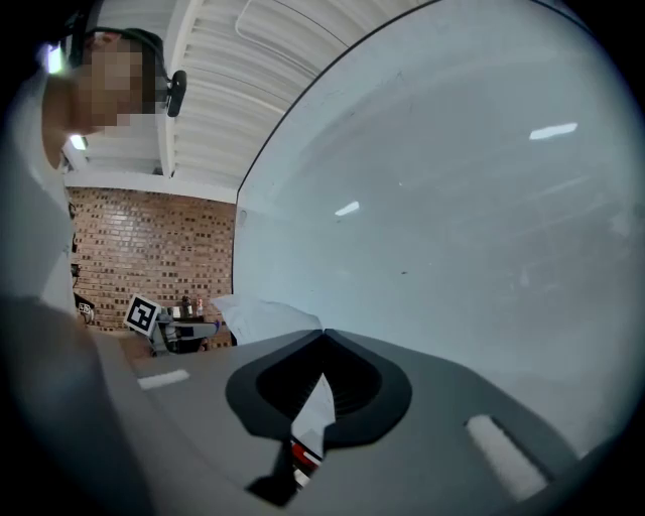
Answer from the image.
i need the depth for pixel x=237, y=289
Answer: Approximately 51.3 cm
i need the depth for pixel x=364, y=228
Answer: Approximately 15.8 cm
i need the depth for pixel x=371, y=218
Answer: Approximately 15.2 cm
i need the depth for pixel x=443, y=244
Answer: Approximately 10.2 cm
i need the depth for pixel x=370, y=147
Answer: Approximately 15.6 cm
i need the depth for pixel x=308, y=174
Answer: Approximately 23.9 cm
